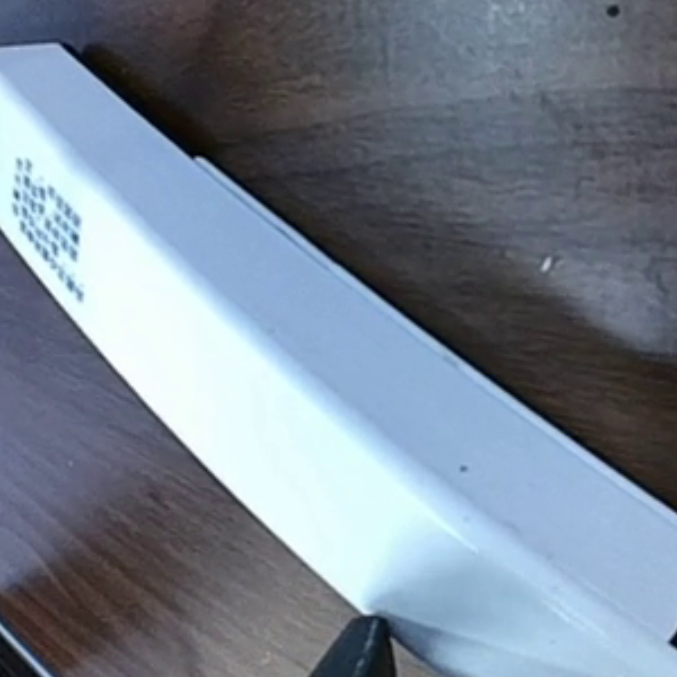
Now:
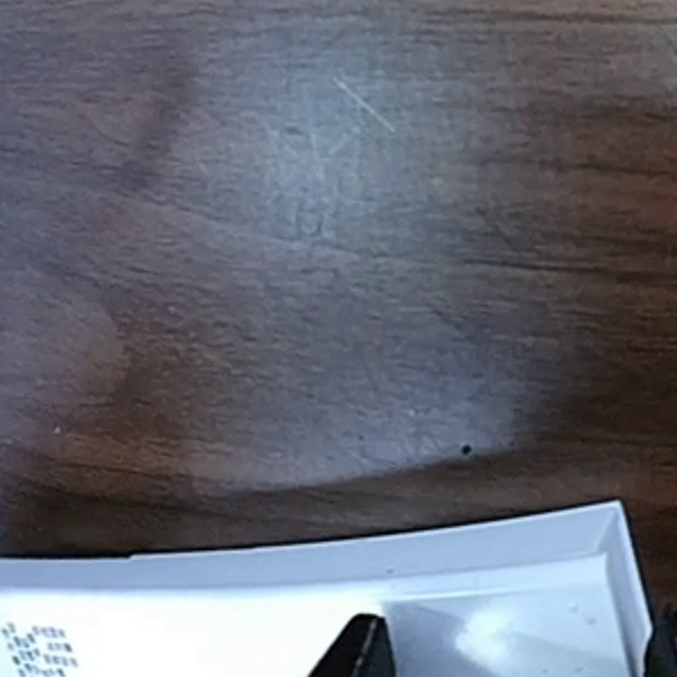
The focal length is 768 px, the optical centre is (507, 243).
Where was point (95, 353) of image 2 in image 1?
[179, 12]
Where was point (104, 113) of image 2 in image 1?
out of view
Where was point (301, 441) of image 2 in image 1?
[404, 45]
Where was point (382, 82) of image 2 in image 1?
out of view
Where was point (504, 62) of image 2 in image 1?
out of view
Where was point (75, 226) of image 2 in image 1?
out of view
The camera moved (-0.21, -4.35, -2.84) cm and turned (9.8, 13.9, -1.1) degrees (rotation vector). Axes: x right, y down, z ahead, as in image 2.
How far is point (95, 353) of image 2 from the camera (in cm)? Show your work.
Match in image 1: (179, 12)
Lens distortion: too large to triangulate
Depth: about 13.7 cm
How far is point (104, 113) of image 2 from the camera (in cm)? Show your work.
Match in image 1: out of view, so can't triangulate
Depth: about 13.3 cm
